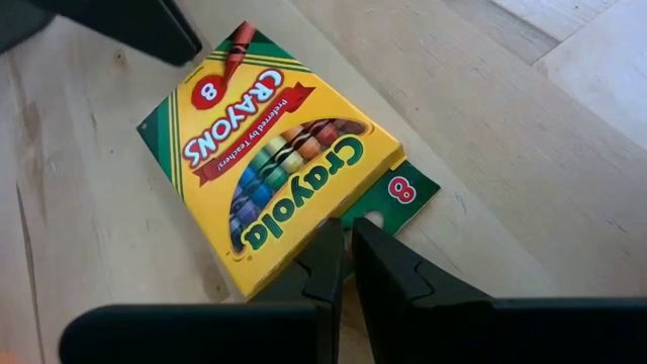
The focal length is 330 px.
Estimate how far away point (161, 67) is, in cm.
17.3
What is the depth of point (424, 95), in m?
0.12
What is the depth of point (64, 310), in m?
0.14
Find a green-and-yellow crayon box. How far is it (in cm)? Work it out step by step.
Pixel: (273, 153)
Edges: (191, 210), (329, 87)
Apparent span = sqrt((329 - 191)**2 + (210 - 87)**2) = 185 px
Physical span ~ 6.9 cm
Distance = focal length * physical span / apparent span = 330 * 6.9 / 185 = 12.3 cm
